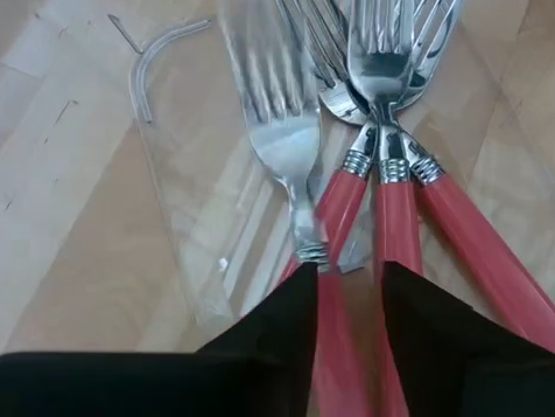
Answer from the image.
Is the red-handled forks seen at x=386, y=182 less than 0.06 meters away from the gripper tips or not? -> Yes
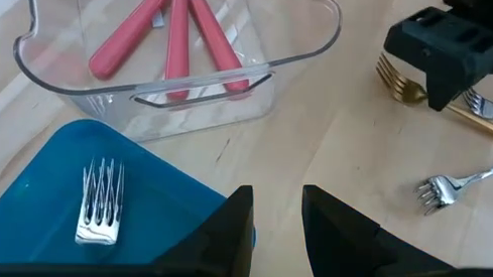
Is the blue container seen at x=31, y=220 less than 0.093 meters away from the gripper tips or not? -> No
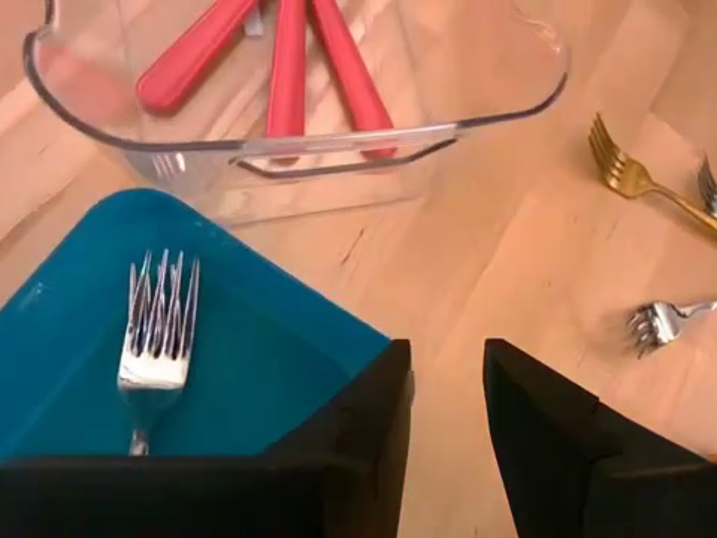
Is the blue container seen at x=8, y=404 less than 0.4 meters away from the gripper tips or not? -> Yes
